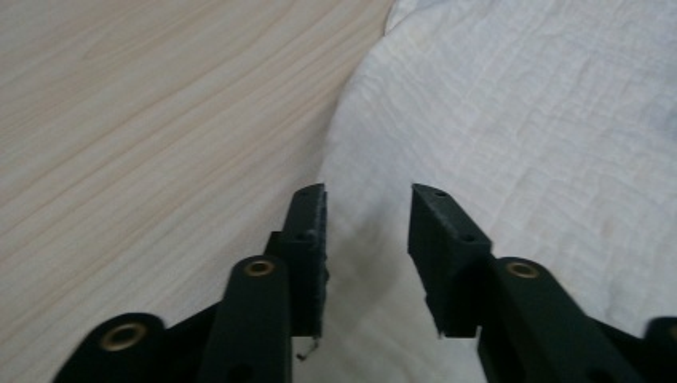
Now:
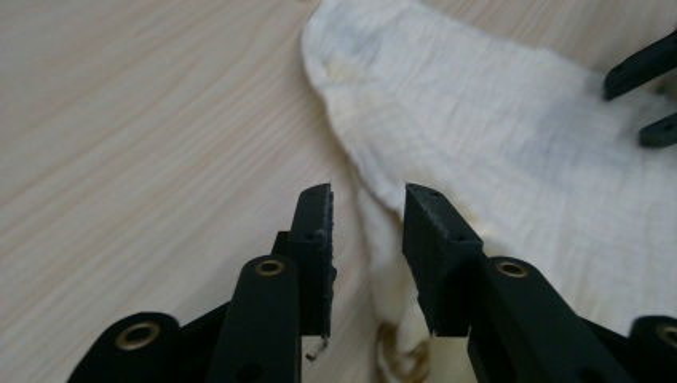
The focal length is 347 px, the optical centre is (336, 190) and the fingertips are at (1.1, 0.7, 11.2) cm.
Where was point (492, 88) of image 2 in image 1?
[632, 44]
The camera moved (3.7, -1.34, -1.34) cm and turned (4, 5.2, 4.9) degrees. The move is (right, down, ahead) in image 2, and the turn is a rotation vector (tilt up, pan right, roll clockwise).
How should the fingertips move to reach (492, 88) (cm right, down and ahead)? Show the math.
Match in image 1: (632, 44)
Lens distortion: small
Without the rotation = (632, 44) rotated by (-4, -5.2, -4.9) degrees = (564, 59)
Parallax in x = 564 - 492 = 72 px
Pixels from centre = 564 - 336 = 228 px
Depth = (focal length * move right - pixels from centre * move ahead) / parallax = (347 * 3.7 - 228 * (-1.34)) / 72 = (1283.9 - (-305.52)) / 72 = 1589.42 / 72 = 22.1 cm
Right of the camera = (x - centre x) * depth / focal length = (492 - 336) * 22.1 / 347 = 9.9 cm
Down from the camera = (y - centre y) * depth / focal length = (88 - 190) * 22.1 / 347 = -6.5 cm
Offset = (right, down, depth) - fingertips = (9.9, -6.5, 22.1) - (1.1, 0.7, 11.2) = (8.8, -7.2, 10.9) cm
Between the fingers? no
